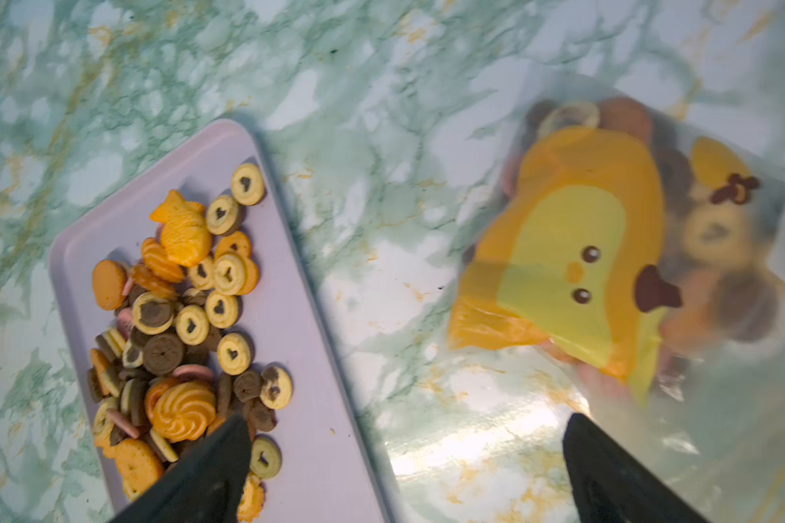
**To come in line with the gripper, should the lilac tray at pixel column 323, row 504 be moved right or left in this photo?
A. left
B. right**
B. right

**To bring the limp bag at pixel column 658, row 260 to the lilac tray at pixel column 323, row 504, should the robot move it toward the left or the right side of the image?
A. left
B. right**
A. left

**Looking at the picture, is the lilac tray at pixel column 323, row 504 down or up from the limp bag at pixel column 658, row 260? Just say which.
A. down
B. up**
A. down

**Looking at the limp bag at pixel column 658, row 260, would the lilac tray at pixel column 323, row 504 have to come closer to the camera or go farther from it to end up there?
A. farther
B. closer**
B. closer

